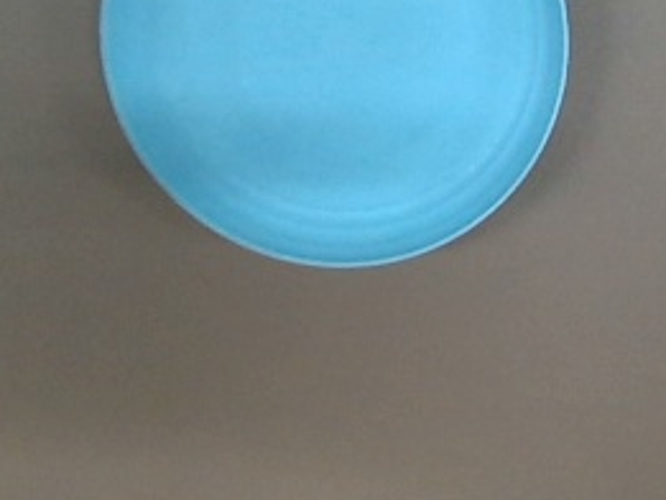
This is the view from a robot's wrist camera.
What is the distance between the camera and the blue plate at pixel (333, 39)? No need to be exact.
0.44 m
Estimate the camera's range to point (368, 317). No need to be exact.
0.49 m
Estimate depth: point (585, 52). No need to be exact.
0.43 m
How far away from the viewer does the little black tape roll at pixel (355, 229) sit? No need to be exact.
little black tape roll not found
